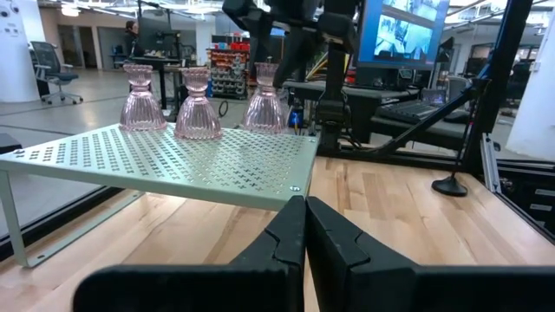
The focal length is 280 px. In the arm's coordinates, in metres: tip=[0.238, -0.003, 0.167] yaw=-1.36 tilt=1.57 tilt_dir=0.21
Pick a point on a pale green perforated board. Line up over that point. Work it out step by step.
Pale green perforated board: at (173, 160)
Going straight down, the gripper lands at: (297, 309)
Error right in the image ≈ -0.120 m
Error up in the image ≈ 0.177 m
Image right, in the arm's axes = (cos(yaw), sin(yaw)) = (cos(-1.36), sin(-1.36)) = (0.209, -0.978)
Image up, in the arm's axes = (-sin(yaw), cos(yaw)) = (0.978, 0.209)
Move = error right * image right + error up * image up = -0.120 * (0.209, -0.978) + 0.177 * (0.978, 0.209) = (0.148, 0.154) m
Goal = tip + move = (0.238, -0.003) + (0.148, 0.154) = (0.386, 0.151) m
Distance to move = sqrt(0.148^2 + 0.154^2) = 0.214 m
Lined up before the move (within 0.02 m)? 0.214 >= 0.02, so no
